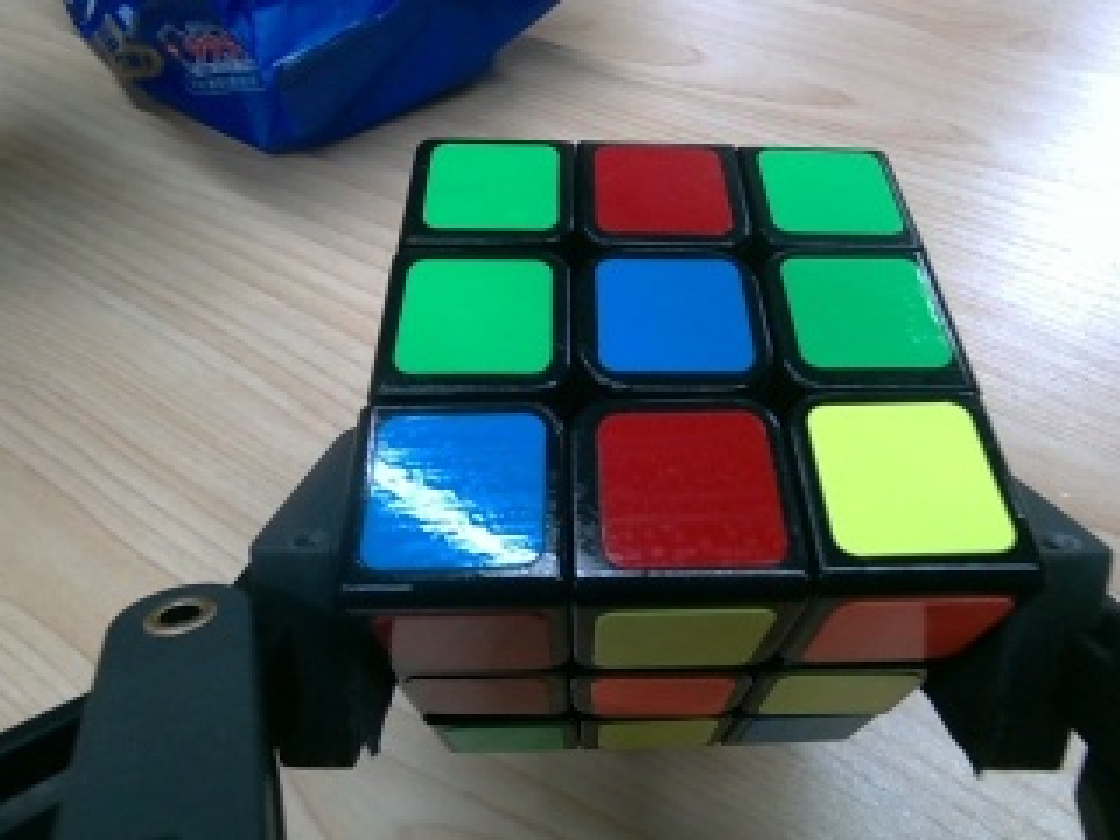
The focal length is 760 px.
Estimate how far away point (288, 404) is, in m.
0.172
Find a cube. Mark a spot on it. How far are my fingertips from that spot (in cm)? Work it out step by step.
Where the fingertips would meet: pixel (638, 464), depth ~ 11.2 cm
Cube: pixel (673, 316), depth ~ 7.6 cm
Ahead = object depth - fingertip depth = 7.6 - 11.2 = -3.6 cm
Right of the fingertips ~ 0.1 cm
Down from the fingertips ~ -1.7 cm
Straight-line distance = sqrt(ahead**2 + right**2 + down**2) = sqrt((-3.6)**2 + 0.1**2 + (-1.7)**2) = 4.0 cm
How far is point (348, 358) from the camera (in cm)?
17.9
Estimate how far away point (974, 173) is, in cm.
20.8
